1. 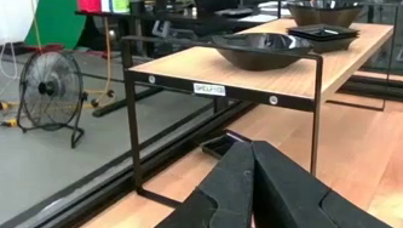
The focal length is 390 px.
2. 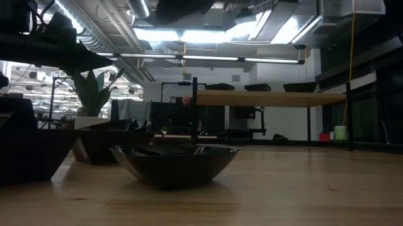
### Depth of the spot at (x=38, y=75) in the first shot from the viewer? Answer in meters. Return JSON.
{"value_m": 2.88}

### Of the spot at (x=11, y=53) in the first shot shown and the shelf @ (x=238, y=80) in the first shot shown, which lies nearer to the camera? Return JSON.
{"value": "shelf @ (x=238, y=80) in the first shot shown"}

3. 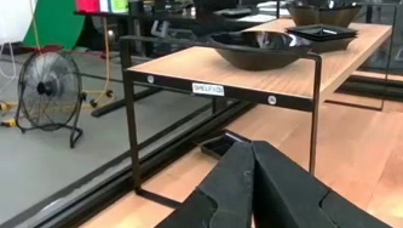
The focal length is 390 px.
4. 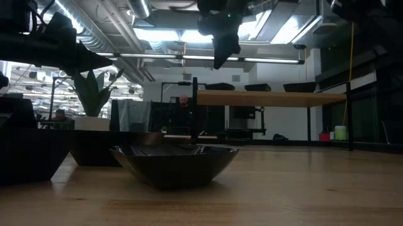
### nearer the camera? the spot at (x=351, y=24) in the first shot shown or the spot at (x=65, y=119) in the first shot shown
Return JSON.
{"value": "spot at (x=351, y=24) in the first shot shown"}

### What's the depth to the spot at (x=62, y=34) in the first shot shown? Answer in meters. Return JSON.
{"value_m": 5.12}

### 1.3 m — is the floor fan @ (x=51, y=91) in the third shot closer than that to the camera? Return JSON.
{"value": false}

